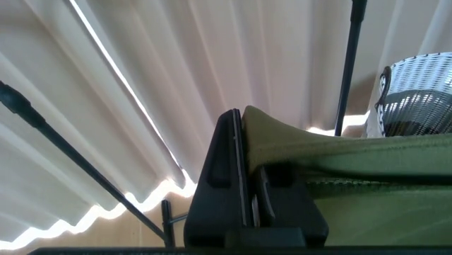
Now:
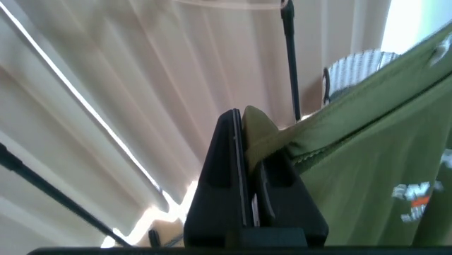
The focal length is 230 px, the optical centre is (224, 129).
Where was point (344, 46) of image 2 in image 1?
[413, 43]
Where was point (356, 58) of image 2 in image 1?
[428, 58]
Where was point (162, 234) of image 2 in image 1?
[175, 207]
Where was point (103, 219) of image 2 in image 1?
[120, 183]
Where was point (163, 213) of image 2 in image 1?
[178, 188]
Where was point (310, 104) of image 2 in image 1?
[355, 104]
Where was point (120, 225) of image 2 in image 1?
[135, 191]
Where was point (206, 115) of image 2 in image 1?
[238, 97]
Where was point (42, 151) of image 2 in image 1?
[68, 107]
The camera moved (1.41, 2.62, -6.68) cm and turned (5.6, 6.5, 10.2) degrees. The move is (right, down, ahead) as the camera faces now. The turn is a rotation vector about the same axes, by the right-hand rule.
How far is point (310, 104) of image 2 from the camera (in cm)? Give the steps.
Match in image 1: (355, 104)
Lens distortion: small
With the camera's turn undone = (355, 104) rotated by (-5.6, -6.5, -10.2) degrees = (317, 108)
Shift in x = 317 - 310 = 7 px, too small to triangulate
Depth by eye: about 122.5 cm
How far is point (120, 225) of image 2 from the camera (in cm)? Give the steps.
Match in image 1: (135, 191)
Lens distortion: small
With the camera's turn undone = (135, 191) rotated by (-5.6, -6.5, -10.2) degrees = (116, 238)
Shift in y = 238 - 225 = 13 px
Pixels from centre = 238 - 129 = 109 px
Depth = (focal length * move down - pixels from centre * move ahead) / shift = (230 * 2.62 - 109 * (-6.68)) / 13 = (602.6 - (-728.12)) / 13 = 1330.72 / 13 = 102.4 cm
